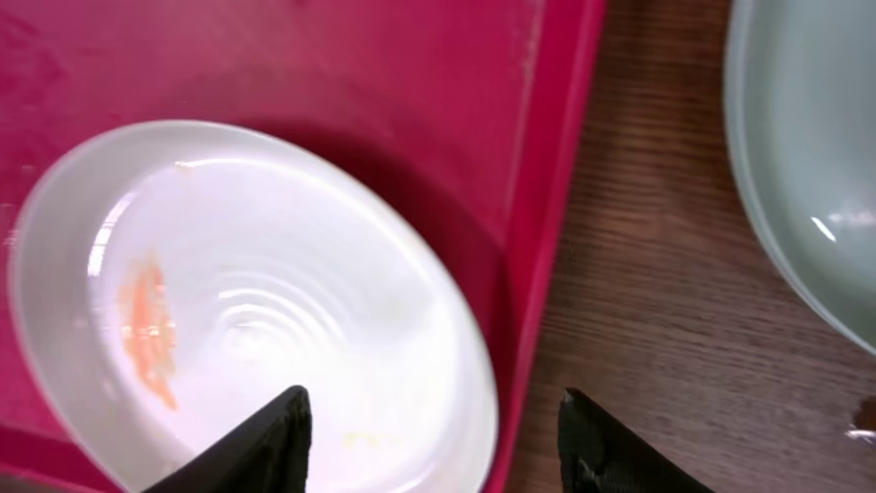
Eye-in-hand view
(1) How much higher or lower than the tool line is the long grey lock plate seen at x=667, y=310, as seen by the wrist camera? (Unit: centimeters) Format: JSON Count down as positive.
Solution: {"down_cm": null}
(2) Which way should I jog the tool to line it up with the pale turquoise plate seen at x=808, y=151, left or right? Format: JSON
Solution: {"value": "right"}
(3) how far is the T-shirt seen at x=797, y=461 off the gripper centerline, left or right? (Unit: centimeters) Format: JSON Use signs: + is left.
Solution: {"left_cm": null}
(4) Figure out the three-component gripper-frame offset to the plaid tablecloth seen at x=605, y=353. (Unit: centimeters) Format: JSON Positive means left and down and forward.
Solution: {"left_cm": null, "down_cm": null, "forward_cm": null}
